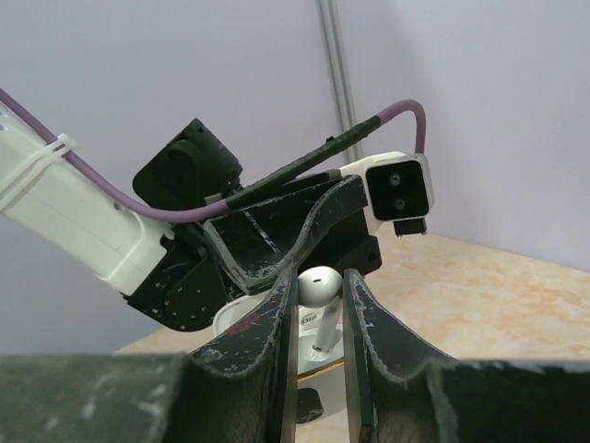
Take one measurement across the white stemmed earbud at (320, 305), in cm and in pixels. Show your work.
Actual span ≈ 3.3 cm
Opposite edges: (320, 267), (320, 352)
Apparent span = 352 − 267 = 85 px
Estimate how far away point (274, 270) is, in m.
0.167
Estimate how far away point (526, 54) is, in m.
0.570
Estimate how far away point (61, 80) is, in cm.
59.3
